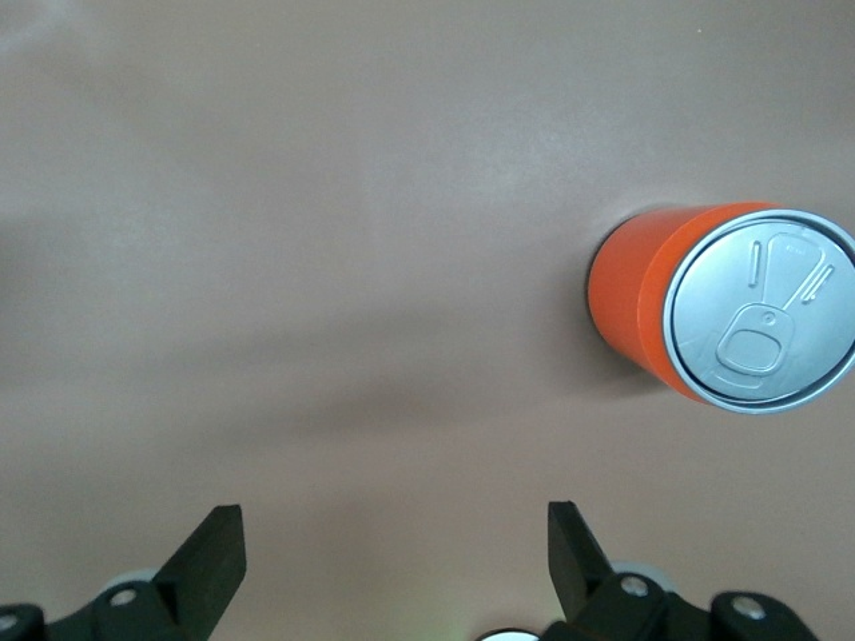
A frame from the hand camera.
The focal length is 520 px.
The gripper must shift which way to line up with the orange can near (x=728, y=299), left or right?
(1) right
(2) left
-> (1) right
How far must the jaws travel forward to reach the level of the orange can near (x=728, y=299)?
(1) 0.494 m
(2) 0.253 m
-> (2) 0.253 m
